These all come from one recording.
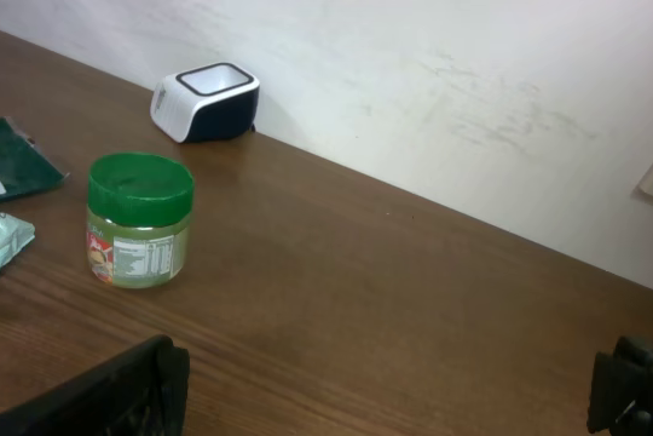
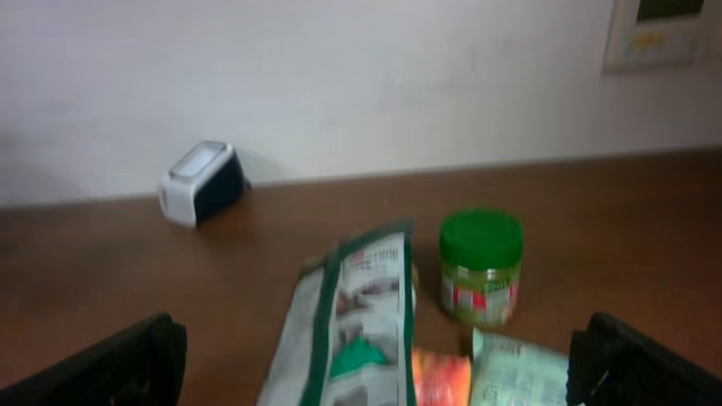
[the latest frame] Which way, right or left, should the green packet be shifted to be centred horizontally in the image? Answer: Left.
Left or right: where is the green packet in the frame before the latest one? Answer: Left.
